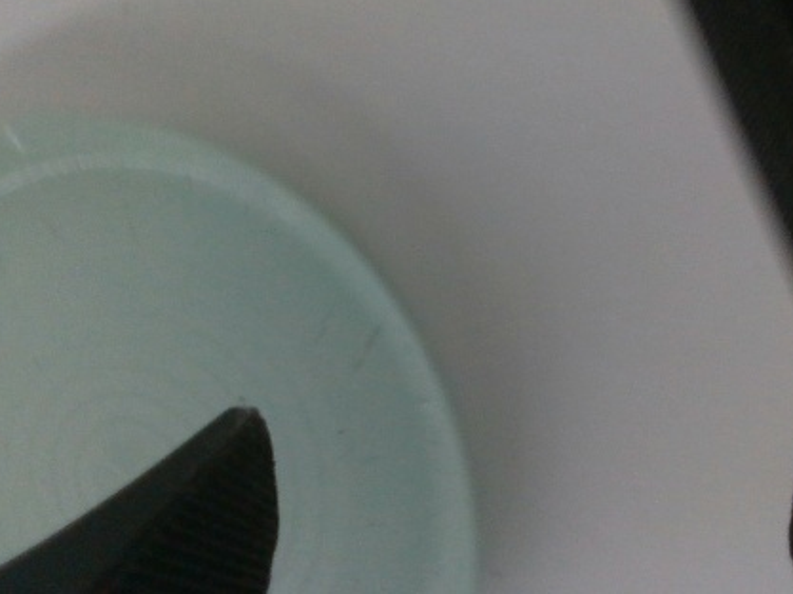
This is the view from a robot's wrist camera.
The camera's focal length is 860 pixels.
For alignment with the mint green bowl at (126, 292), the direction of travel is left.
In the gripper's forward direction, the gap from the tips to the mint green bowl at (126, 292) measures 9cm.
